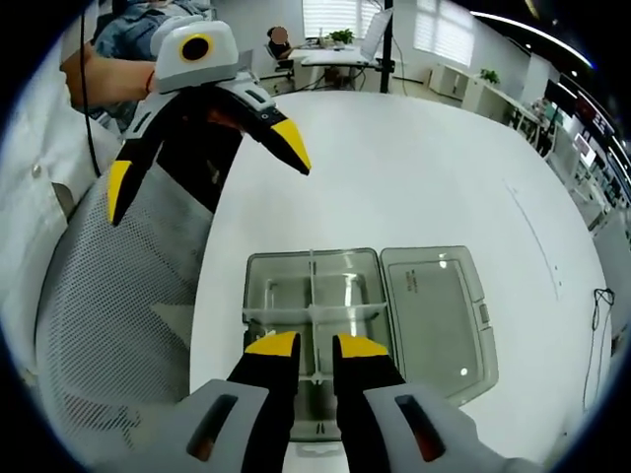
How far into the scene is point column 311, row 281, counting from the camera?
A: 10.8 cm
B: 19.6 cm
B
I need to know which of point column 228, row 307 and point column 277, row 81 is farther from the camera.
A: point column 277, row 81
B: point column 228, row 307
A
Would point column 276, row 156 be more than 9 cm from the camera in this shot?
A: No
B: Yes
B
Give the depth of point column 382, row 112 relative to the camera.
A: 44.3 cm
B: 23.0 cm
A
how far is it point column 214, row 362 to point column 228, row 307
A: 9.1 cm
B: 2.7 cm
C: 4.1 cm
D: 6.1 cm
D
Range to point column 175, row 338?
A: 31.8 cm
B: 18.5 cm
B
